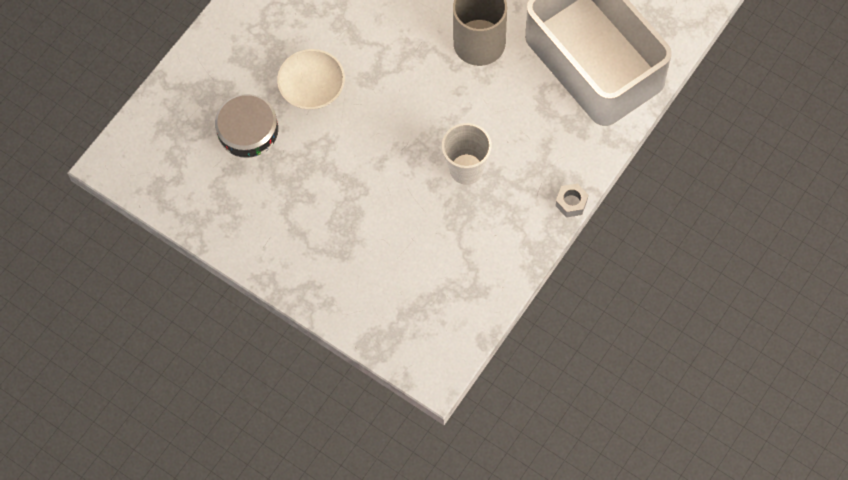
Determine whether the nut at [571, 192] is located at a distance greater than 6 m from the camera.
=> no
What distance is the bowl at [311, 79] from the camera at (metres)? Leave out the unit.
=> 2.5
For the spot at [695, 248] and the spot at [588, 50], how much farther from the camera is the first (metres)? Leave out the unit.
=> 0.8
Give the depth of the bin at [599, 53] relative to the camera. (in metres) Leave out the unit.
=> 2.5
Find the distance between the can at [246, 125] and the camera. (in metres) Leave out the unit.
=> 2.4
